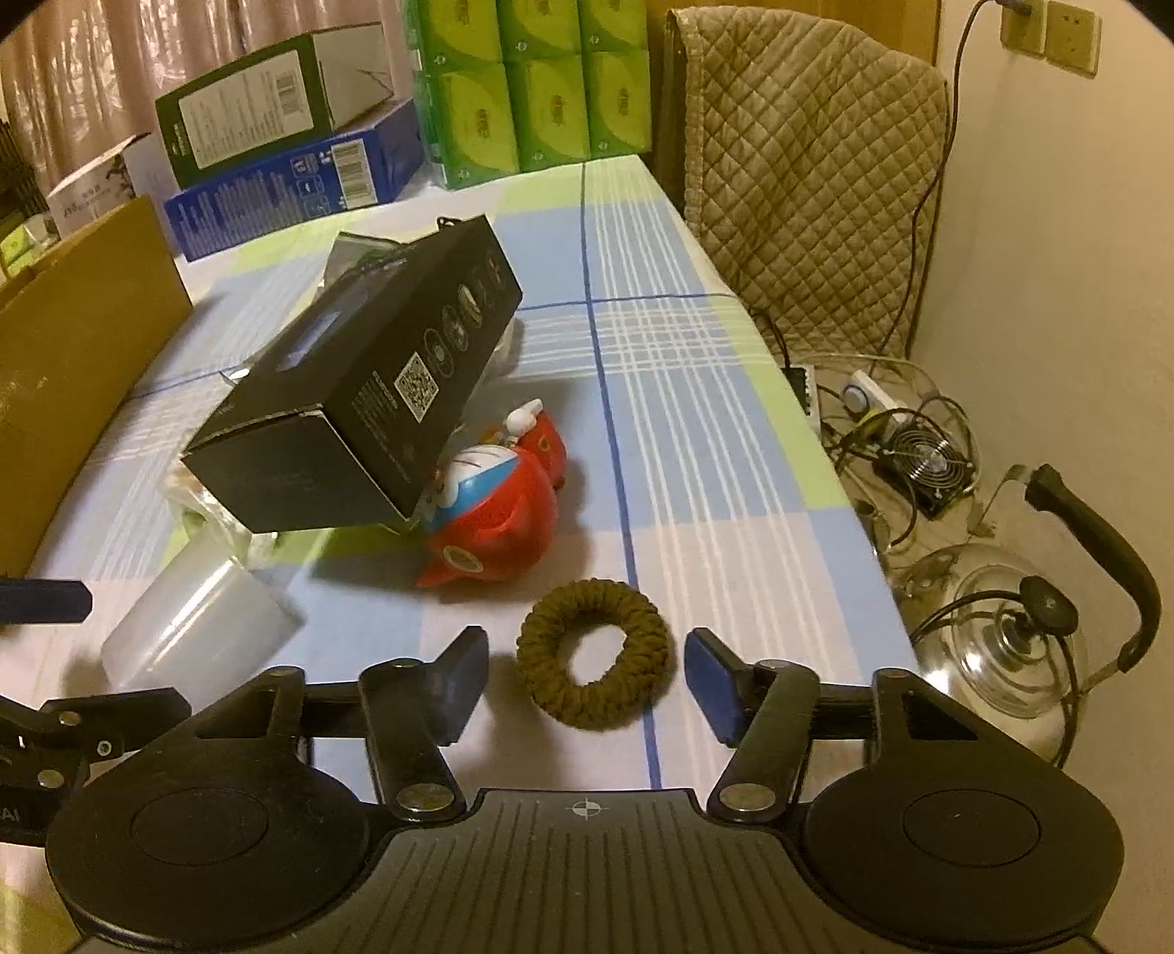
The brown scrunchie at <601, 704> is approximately 1.8 inches in width.
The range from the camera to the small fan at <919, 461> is 23.8 inches.
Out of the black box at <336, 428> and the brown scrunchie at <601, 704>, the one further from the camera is the brown scrunchie.
